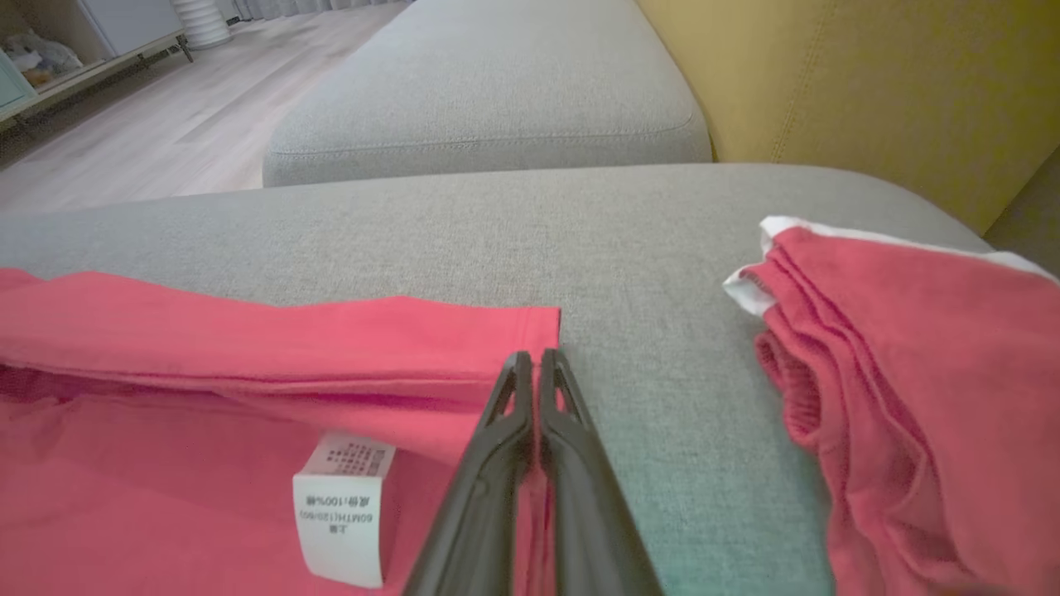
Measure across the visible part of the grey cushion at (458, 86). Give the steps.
True span: about 48.4 cm
Edge pixels: (308, 95), (680, 74)
Apparent span = sqrt((680 - 308)^2 + (95 - 74)^2) = 373 px
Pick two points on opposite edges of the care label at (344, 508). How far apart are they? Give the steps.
True span: about 2.5 cm
Edge pixels: (295, 506), (382, 511)
Apparent span = sqrt((382 - 295)^2 + (511 - 506)^2) = 87 px
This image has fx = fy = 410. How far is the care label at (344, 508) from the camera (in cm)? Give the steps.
Distance from the camera = focal length * true span / apparent span = 410 * 2.5 / 87 = 11.8 cm
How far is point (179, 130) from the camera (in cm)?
149.2
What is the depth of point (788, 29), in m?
0.345
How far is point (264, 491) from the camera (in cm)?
13.6
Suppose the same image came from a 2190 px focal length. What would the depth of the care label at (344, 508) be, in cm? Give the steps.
Distance from the camera = focal length * true span / apparent span = 2190 * 2.5 / 87 = 62.9 cm
